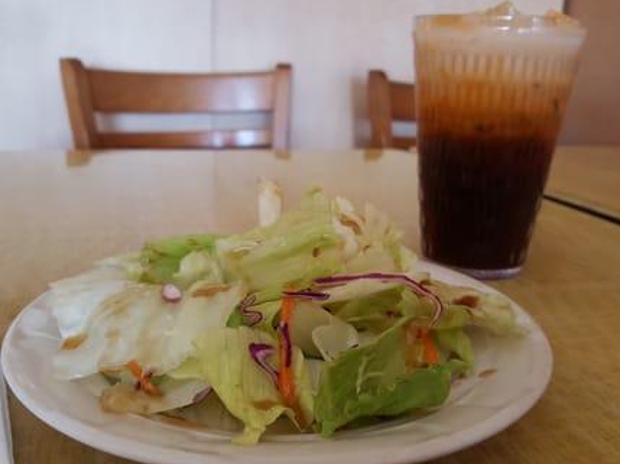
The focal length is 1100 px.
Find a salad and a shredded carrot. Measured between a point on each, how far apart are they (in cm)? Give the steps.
Salad: pixel (272, 324), depth ≈ 43.8 cm
Shredded carrot: pixel (285, 356), depth ≈ 42.3 cm
Offset in the image plane ≈ 1.2 cm
Depth offset = 43.8 − 42.3 = 1.5 cm
Total distance = √(offset in the image plane² + depth offset²) = √(1.2² + 1.5²) = 1.9 cm
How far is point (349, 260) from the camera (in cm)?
48.2
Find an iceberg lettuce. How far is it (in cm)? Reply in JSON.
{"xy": [379, 383], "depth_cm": 40.9}
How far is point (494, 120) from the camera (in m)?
0.581
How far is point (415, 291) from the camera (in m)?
0.450
